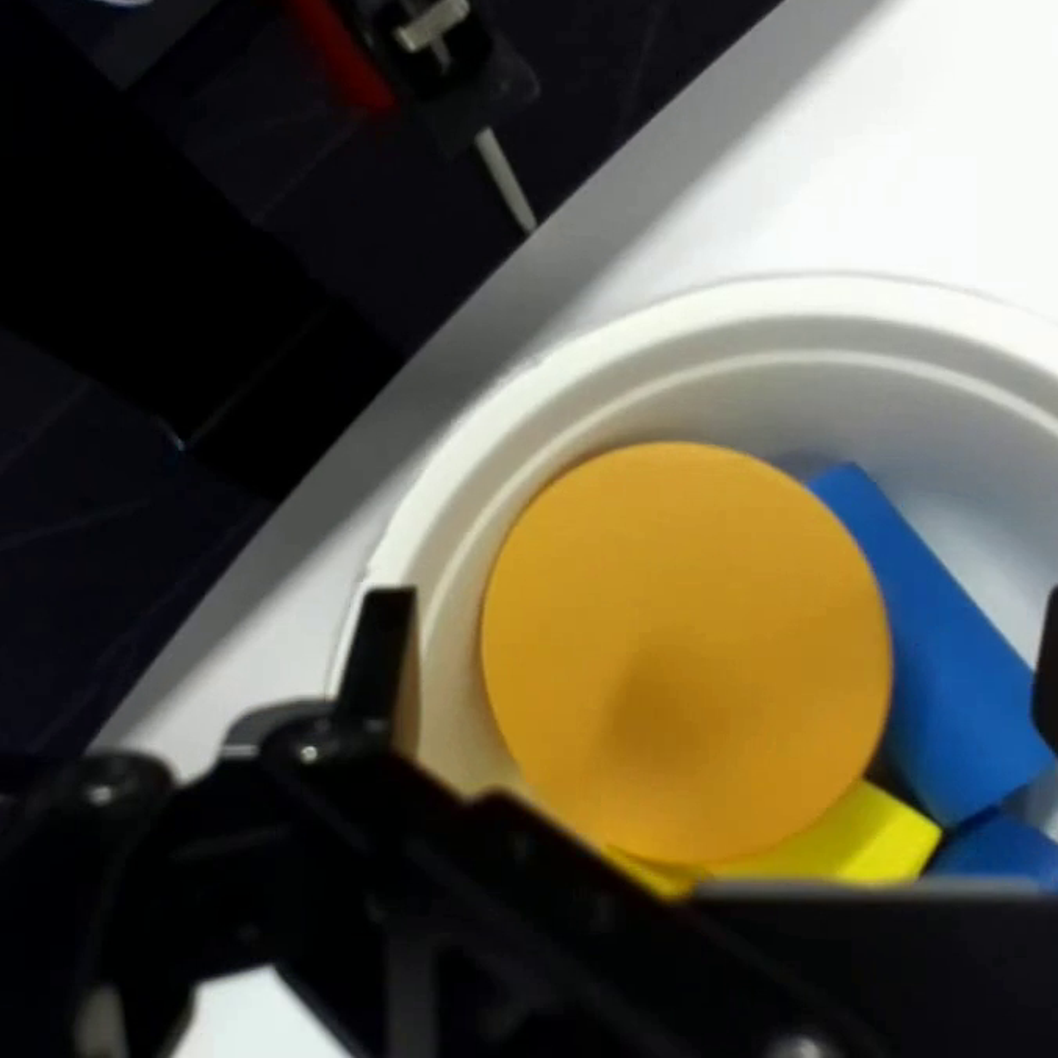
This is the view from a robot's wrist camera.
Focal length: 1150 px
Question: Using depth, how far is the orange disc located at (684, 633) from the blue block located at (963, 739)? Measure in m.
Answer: approx. 0.051m

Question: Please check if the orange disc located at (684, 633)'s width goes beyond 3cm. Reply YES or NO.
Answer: YES

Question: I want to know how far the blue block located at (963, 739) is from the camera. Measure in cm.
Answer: approx. 19.6cm

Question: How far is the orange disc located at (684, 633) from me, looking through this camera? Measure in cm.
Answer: approx. 19.6cm

